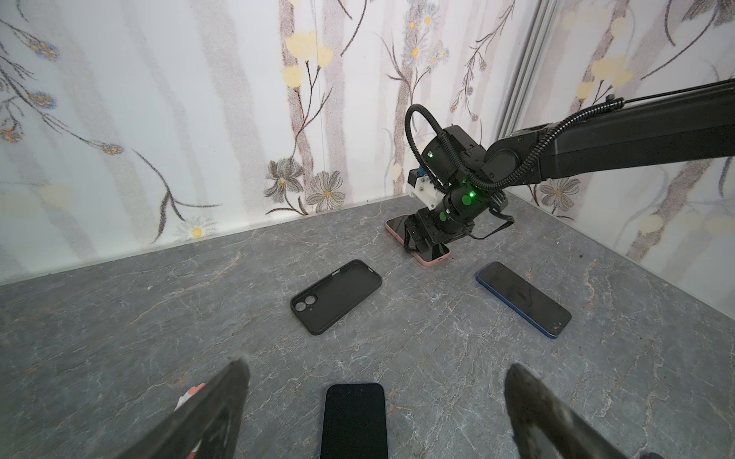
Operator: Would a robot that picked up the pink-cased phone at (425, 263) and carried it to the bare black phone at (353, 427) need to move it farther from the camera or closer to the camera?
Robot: closer
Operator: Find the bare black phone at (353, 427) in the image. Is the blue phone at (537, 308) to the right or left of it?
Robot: right
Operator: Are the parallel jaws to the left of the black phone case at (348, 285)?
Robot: no
